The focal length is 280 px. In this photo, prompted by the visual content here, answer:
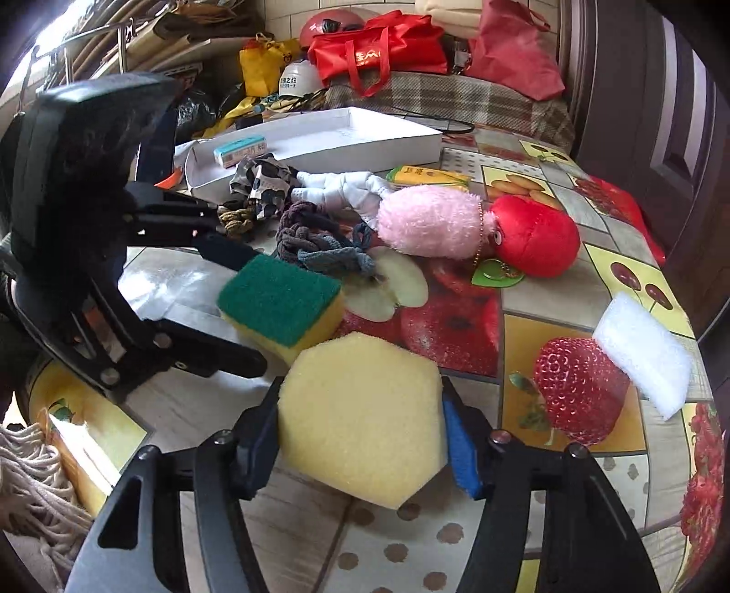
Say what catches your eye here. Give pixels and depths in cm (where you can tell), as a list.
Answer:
- white tray [365,142]
- small teal box [240,151]: 31.3 cm
- yellow hexagonal sponge [365,418]: 9.1 cm

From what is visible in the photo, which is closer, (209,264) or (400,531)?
(400,531)

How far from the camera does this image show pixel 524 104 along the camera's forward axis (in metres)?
0.459

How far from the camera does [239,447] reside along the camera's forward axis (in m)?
0.069

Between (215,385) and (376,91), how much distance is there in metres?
0.780

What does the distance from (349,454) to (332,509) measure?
0.026 metres

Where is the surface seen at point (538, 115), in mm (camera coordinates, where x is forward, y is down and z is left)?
(458, -467, -430)

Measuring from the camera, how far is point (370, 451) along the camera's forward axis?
0.084 metres

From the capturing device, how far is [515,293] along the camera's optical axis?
153 mm

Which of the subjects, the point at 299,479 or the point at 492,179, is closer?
the point at 299,479

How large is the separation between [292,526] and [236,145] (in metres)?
0.410

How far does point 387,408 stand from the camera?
0.305 ft

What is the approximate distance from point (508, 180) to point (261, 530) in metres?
0.376

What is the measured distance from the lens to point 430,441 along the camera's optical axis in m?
0.086

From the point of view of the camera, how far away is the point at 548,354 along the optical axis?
0.123 m

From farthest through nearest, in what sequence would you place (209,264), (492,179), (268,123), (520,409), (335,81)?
1. (335,81)
2. (268,123)
3. (492,179)
4. (209,264)
5. (520,409)

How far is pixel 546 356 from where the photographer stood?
12.2cm

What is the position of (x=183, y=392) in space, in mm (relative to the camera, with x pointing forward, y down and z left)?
(113, 42, 87)
